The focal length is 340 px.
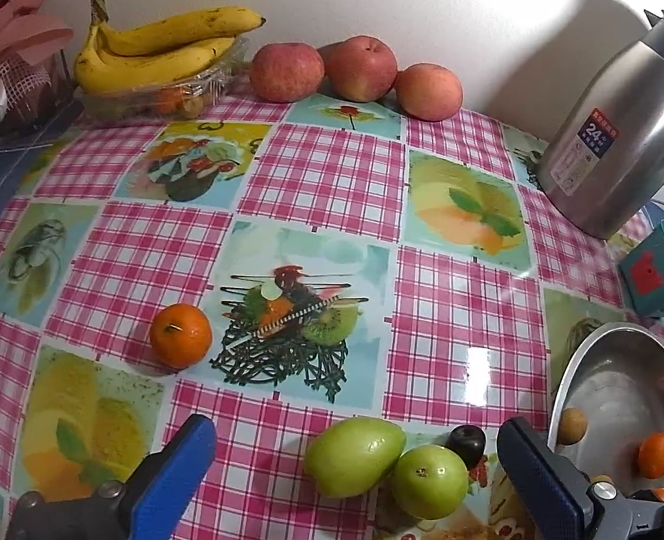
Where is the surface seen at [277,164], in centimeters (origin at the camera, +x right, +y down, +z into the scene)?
(-4.6, -8.9, 27.2)

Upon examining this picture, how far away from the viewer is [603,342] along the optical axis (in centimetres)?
18.8

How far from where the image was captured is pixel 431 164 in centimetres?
29.4

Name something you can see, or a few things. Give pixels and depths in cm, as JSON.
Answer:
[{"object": "small dark plum", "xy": [465, 441], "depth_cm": 15.3}, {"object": "lone orange mandarin", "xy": [181, 335], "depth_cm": 16.3}]

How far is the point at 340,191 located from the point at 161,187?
14.8 cm

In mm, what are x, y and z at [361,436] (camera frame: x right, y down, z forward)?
(13, 76, 142)

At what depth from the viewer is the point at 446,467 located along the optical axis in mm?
126

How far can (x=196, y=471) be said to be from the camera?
86 mm

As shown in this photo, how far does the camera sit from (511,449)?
8.3 centimetres

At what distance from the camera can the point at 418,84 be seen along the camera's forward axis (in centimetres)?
30.7

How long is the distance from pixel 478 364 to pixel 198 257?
200 millimetres

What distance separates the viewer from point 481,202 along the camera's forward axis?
27.6 cm

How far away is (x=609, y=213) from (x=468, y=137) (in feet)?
0.57

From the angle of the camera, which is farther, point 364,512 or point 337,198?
point 337,198

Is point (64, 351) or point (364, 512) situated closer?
point (364, 512)

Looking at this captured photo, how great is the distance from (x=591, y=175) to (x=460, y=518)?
1.028 feet

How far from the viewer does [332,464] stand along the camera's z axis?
0.13 metres

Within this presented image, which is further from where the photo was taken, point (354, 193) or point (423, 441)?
point (354, 193)
